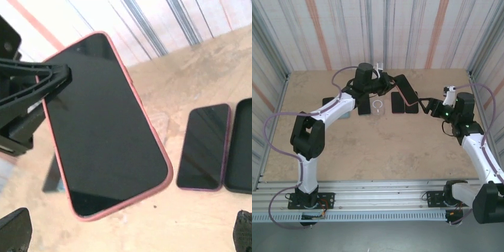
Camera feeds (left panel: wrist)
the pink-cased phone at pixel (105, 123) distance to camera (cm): 17.2
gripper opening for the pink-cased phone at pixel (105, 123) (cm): 7.2
